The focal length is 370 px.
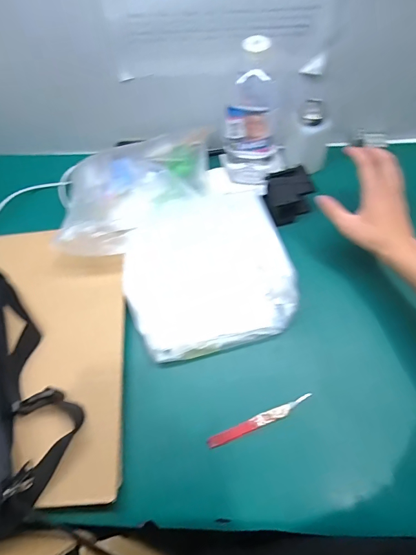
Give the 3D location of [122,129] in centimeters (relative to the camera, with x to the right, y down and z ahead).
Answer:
(-14.7, -25.4, 63.0)

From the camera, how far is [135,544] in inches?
18.79

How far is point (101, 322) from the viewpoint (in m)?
0.527

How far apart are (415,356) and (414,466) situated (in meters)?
0.139

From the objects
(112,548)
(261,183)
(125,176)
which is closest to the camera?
(112,548)

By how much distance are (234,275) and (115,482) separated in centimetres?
31.6

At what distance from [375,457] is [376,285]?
0.234m

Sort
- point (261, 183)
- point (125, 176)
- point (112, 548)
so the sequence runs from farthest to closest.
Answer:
point (261, 183)
point (125, 176)
point (112, 548)

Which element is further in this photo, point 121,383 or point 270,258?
point 270,258

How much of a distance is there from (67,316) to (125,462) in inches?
8.48

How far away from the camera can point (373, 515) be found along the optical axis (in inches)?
16.92

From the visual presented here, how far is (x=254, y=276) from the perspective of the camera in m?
0.556

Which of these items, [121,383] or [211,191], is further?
[211,191]

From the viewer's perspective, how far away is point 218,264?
575mm

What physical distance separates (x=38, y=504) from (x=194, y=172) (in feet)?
1.609

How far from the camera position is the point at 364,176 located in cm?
48.3

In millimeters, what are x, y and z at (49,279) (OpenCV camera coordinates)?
(-240, 3, 554)

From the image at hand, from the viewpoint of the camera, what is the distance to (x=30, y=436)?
18.44 inches

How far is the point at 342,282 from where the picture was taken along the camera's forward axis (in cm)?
55.5

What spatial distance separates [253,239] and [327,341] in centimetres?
18.9

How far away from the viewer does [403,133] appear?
2.301ft

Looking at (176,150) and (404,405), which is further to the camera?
(176,150)

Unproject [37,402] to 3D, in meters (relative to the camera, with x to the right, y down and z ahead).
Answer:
(-0.211, 0.153, 0.453)
